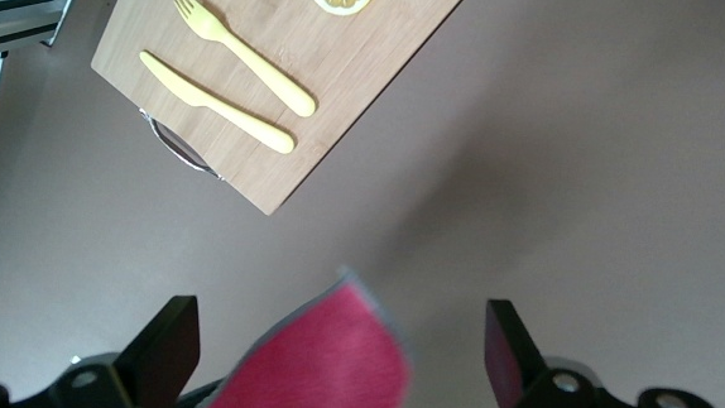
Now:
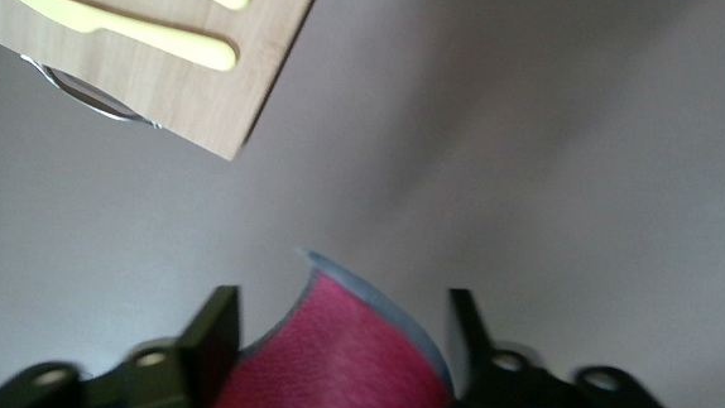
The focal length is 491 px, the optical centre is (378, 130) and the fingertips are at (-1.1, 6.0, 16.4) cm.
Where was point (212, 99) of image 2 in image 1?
[268, 169]
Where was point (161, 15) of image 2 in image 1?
[249, 107]
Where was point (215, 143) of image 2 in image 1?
[260, 200]
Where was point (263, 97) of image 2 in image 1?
[304, 176]
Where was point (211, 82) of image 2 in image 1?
[270, 158]
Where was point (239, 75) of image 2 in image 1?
[292, 158]
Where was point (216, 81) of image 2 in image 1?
[274, 158]
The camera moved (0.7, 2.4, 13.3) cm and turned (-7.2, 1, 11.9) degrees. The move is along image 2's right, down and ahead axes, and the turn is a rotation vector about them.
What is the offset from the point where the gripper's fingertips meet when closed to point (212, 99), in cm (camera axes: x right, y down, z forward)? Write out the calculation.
Same point in image 1: (268, 169)
Lens distortion: small
Without the rotation = (268, 169) rotated by (7.2, -1, -11.9) degrees = (264, 130)
Disparity in x = 264 - 212 = 52 px
Pixels from centre = 264 - 378 = -114 px
Depth = (focal length × move right - pixels from centre × move ahead) / disparity = (491 × 0.7 - (-114) × 13.3) / 52 = (343.7 - (-1516.2)) / 52 = 1859.9 / 52 = 35.8 cm
Right of the camera = (x - centre x) × depth / focal length = (212 - 378) × 35.8 / 491 = -12.1 cm
Down from the camera = (y - centre y) × depth / focal length = (99 - 130) × 35.8 / 491 = -2.3 cm
Offset = (right, down, depth) - fingertips = (-12.1, -2.3, 35.8) - (-1.1, 6.0, 16.4) = (-11.0, -8.3, 19.4) cm
Between the fingers? no
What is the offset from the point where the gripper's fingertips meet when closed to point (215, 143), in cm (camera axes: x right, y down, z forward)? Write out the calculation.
Same point in image 1: (260, 200)
Lens distortion: small
Without the rotation = (260, 200) rotated by (7.2, -1, -11.9) degrees = (263, 162)
Disparity in x = 263 - 215 = 48 px
Pixels from centre = 263 - 378 = -115 px
Depth = (focal length × move right - pixels from centre × move ahead) / disparity = (491 × 0.7 - (-115) × 13.3) / 48 = (343.7 - (-1529.5)) / 48 = 1873.2 / 48 = 39.0 cm
Right of the camera = (x - centre x) × depth / focal length = (215 - 378) × 39.0 / 491 = -12.9 cm
Down from the camera = (y - centre y) × depth / focal length = (143 - 130) × 39.0 / 491 = 1.0 cm
Offset = (right, down, depth) - fingertips = (-12.9, 1.0, 39.0) - (-1.1, 6.0, 16.4) = (-11.8, -5.0, 22.6) cm
Between the fingers? no
